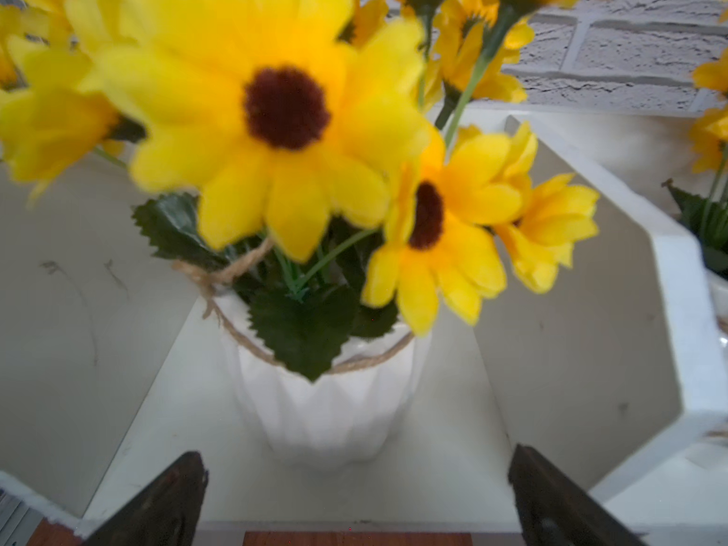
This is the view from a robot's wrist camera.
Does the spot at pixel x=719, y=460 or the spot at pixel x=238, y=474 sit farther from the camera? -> the spot at pixel x=719, y=460
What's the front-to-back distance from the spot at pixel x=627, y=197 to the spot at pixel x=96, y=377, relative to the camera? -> about 0.03 metres
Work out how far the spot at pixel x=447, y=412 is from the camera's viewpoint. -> about 0.16 metres
